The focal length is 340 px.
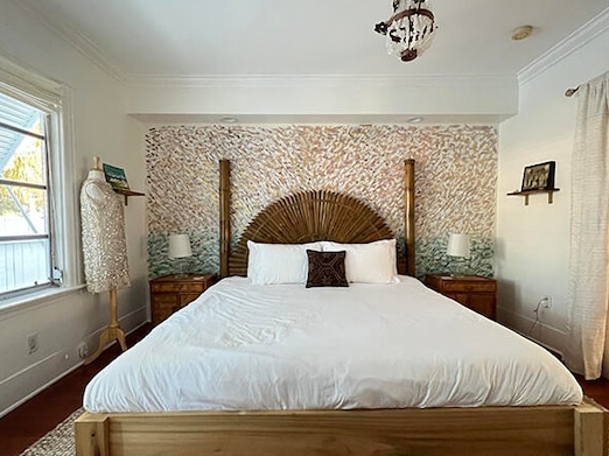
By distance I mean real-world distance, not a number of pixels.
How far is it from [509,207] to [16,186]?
4.34 m

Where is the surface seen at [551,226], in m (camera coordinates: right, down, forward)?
(2.23, -0.01, 3.02)

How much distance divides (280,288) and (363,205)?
1391 millimetres

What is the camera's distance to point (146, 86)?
11.2 feet

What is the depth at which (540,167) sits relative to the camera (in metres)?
3.10

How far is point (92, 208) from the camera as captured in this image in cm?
265

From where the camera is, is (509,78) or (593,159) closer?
(593,159)

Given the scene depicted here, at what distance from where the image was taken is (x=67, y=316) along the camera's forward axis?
2.57 meters

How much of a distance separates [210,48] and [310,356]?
8.55ft

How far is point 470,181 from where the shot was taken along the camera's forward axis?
3749 mm

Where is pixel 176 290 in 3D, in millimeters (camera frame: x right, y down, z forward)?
(-1237, 614, 3239)

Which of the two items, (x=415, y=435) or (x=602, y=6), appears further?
(x=602, y=6)

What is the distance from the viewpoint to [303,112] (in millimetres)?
3405

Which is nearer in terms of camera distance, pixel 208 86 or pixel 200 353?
pixel 200 353

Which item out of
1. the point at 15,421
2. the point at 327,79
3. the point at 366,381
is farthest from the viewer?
the point at 327,79

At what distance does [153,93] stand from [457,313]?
3.39m

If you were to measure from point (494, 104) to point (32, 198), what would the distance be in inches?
162

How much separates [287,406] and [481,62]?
3.31m

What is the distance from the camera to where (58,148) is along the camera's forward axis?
101 inches

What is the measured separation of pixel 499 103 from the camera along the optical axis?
3412 mm

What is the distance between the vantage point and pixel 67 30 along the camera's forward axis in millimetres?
2562

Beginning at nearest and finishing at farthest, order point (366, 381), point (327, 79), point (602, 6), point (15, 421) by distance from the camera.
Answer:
point (366, 381) < point (15, 421) < point (602, 6) < point (327, 79)

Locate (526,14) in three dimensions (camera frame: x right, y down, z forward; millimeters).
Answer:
(1558, -1493, 2385)
